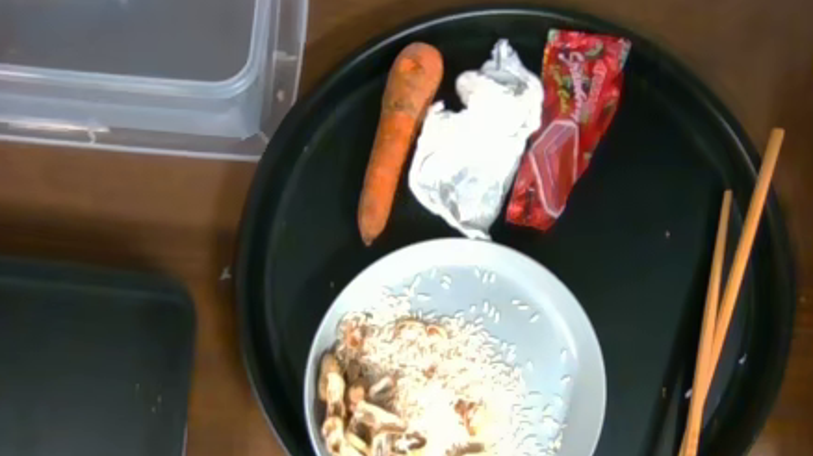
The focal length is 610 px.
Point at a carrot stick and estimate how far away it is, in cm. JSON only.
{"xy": [392, 134], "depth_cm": 36.6}
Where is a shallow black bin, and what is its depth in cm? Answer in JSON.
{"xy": [0, 412], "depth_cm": 35.0}
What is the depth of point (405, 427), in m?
0.358
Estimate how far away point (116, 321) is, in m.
0.361
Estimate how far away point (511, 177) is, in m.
0.394
